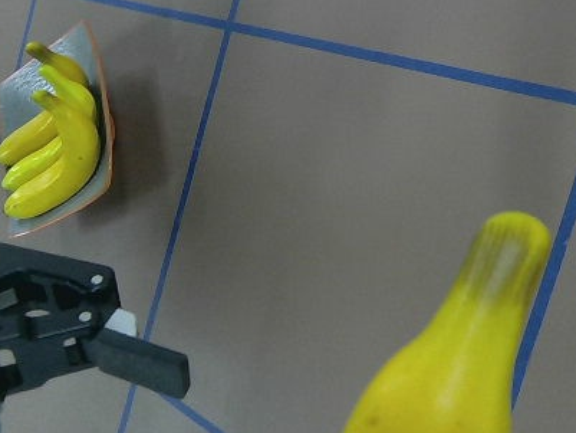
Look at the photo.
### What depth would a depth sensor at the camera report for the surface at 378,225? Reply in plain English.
Around 22.6 inches.

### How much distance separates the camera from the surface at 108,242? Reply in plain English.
It's about 32.2 inches away.

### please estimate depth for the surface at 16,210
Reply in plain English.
Approximately 31.5 inches.

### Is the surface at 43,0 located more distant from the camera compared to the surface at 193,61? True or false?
True

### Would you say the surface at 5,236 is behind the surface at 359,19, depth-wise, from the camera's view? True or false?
True

